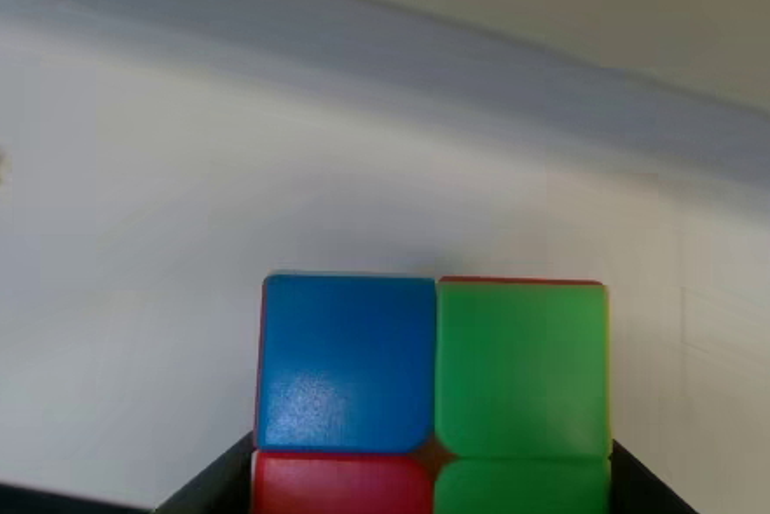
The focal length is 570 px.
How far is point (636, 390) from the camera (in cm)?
19.0
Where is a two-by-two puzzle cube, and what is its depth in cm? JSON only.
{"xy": [432, 474], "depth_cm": 7.6}
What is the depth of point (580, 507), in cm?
7.6
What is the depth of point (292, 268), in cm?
18.2
